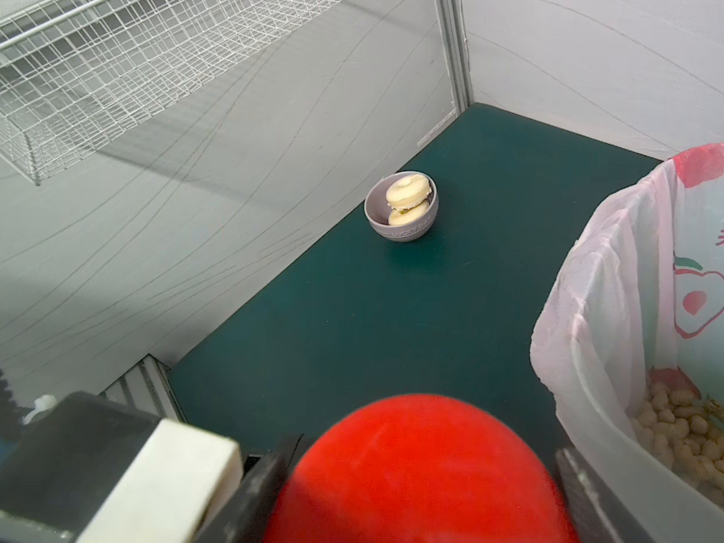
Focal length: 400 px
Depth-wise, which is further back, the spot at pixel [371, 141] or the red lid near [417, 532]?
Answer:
the spot at pixel [371, 141]
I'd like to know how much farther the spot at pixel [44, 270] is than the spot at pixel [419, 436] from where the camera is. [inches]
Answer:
18.9in
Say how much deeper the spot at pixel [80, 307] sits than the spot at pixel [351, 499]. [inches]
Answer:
20.9in
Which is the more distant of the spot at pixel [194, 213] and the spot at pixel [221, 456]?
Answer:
the spot at pixel [194, 213]
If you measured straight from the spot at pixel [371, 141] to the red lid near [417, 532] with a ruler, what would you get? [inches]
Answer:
29.2in
